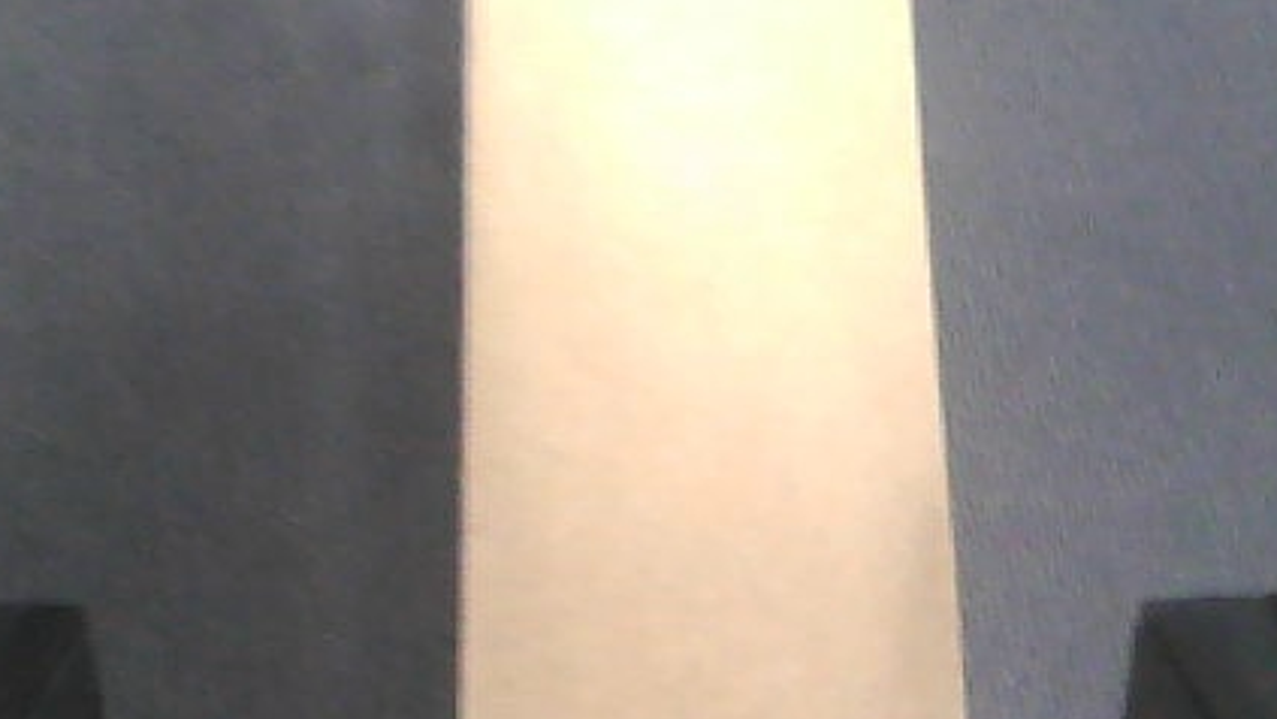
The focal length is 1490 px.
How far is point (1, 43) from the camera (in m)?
0.31
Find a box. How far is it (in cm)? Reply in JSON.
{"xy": [698, 364], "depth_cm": 15.9}
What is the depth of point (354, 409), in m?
0.28
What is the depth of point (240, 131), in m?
0.30
